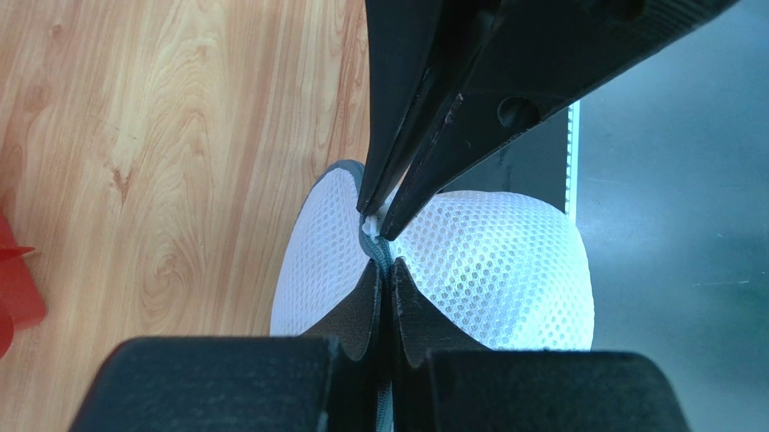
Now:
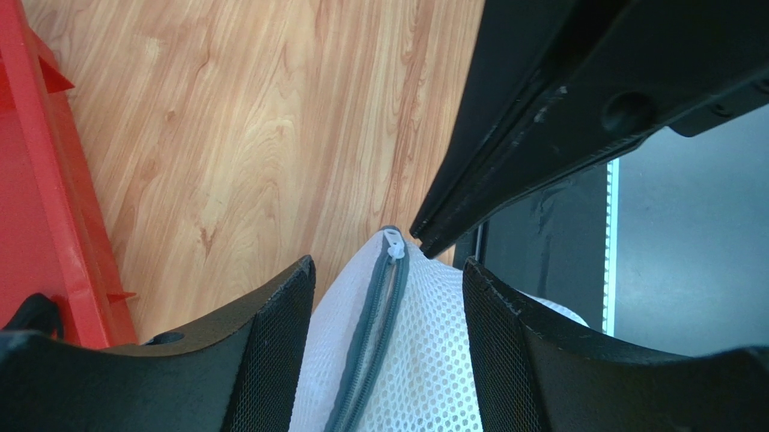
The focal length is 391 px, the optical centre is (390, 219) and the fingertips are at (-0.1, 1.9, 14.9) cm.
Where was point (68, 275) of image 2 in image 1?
out of view
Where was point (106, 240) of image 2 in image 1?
out of view
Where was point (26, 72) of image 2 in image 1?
out of view
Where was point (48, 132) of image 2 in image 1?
out of view
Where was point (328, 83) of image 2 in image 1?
out of view
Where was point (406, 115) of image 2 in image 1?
[351, 34]
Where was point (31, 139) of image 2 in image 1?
out of view
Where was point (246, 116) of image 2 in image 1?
[158, 33]
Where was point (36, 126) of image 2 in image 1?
out of view
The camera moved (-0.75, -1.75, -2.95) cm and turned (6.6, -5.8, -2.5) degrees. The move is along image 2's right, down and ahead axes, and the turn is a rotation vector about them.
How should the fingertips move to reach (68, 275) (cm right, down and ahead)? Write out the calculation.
In image 1: out of view, so can't triangulate
Estimated depth ≈ 21.8 cm
Right of the camera ≈ -18.2 cm
Down from the camera ≈ 3.1 cm
From the fingertips = (right, down, depth) - fingertips = (-18.2, 3.1, 21.8) - (-0.1, 1.9, 14.9) = (-18.1, 1.2, 6.9) cm
Is that point where the fingertips would close? no
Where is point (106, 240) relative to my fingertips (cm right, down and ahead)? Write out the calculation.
In image 1: out of view, so can't triangulate
Estimated depth ≈ 29.1 cm
Right of the camera ≈ -21.4 cm
Down from the camera ≈ 1.6 cm
From the fingertips = (right, down, depth) - fingertips = (-21.4, 1.6, 29.1) - (-0.1, 1.9, 14.9) = (-21.3, -0.3, 14.2) cm
Is that point where the fingertips would close? no
